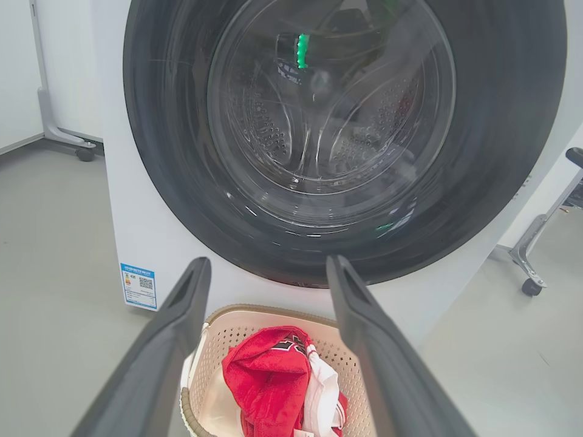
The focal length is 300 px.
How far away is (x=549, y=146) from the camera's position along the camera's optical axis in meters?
0.37

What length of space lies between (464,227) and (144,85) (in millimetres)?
415

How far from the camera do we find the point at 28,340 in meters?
0.41

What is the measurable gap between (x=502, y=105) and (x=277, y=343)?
16.20 inches

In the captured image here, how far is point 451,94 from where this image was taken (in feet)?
1.14

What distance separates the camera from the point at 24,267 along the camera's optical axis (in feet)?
1.66

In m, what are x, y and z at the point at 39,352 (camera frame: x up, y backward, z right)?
(-0.209, -0.407, -0.392)

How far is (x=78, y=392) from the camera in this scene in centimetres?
38.9

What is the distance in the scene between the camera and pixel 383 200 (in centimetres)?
41.2

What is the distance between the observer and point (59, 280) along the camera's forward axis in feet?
1.69

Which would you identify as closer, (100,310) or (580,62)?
(580,62)

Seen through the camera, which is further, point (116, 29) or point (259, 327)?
point (259, 327)

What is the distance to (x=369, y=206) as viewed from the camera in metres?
0.42

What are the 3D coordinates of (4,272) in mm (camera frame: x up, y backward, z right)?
(-98, -480, -526)

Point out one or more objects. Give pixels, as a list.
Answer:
- machine (141, 242)

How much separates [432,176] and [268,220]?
0.22m

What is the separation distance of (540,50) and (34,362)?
0.74 m
